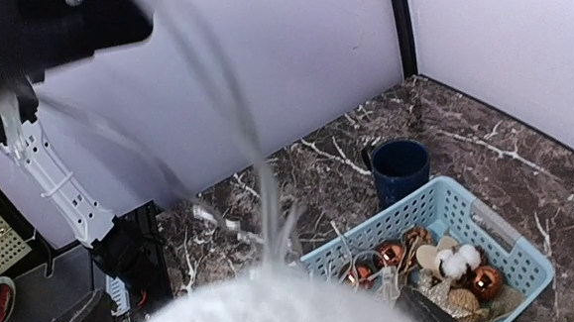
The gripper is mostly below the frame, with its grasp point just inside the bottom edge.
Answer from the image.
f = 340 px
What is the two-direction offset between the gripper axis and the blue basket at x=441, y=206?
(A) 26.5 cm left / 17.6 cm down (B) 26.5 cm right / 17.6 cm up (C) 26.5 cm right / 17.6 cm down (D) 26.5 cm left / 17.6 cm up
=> C
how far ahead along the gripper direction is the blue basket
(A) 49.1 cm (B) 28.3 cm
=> B
